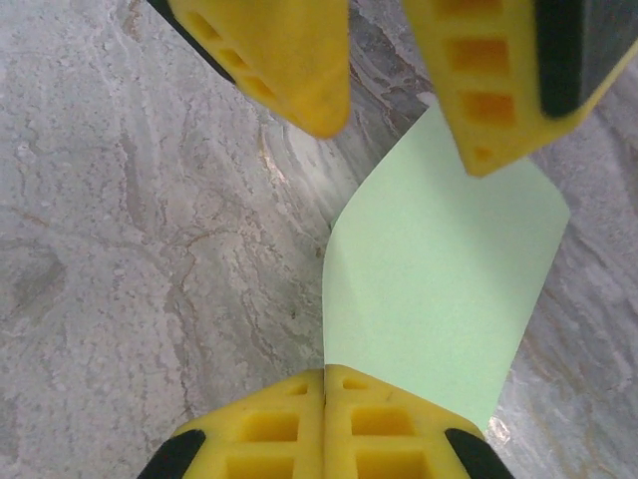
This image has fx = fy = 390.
Depth-wise, the spot at (x=102, y=233) or the spot at (x=200, y=123): which comes first? Answer: spot at (x=102, y=233)
Depth-wise, the spot at (x=415, y=424) or the spot at (x=329, y=336): which comes first? Answer: spot at (x=415, y=424)
Depth-wise, the spot at (x=190, y=444) or the spot at (x=138, y=289): which comes first? Answer: spot at (x=190, y=444)
Tell me if the spot at (x=303, y=397) is beyond 51 mm from the camera. True or false? Answer: true
How far is the spot at (x=303, y=397) away from the spot at (x=415, y=424)? Use millimetres. Leave out the unit. Answer: 22
Say how far the spot at (x=329, y=336) is from the spot at (x=190, y=444). Use millimetres. Leave out the unit. Answer: 94
